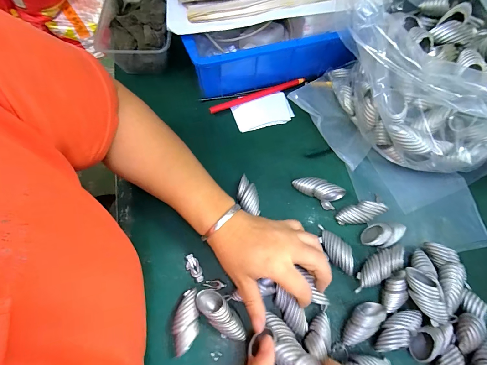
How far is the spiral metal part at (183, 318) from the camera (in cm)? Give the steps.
Endpoints: (185, 291), (185, 353)
Physical size ≈ 6.8 cm
Size in the image = 353 - 291 = 62 px
Focal length ≈ 270 px
Distance = focal length × physical size / size in the image = 270 × 6.8 / 62 = 29.6 cm
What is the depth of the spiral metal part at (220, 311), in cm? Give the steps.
Endpoints: (200, 290), (243, 341)
Physical size ≈ 7.4 cm
Size in the image = √((243 - 200)² + (341 - 290)²) = 67 px
Distance = focal length × physical size / size in the image = 270 × 7.4 / 67 = 29.8 cm
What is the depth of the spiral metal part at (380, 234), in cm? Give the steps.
Endpoints: (360, 234), (403, 235)
Physical size ≈ 5.5 cm
Size in the image = √((403 - 360)² + (235 - 234)²) = 43 px
Distance = focal length × physical size / size in the image = 270 × 5.5 / 43 = 34.5 cm
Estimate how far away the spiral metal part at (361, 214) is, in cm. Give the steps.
Endpoints: (336, 221), (385, 205)
Physical size ≈ 6.7 cm
Size in the image = √((385 - 336)² + (221 - 205)²) = 52 px
Distance = focal length × physical size / size in the image = 270 × 6.7 / 52 = 34.8 cm
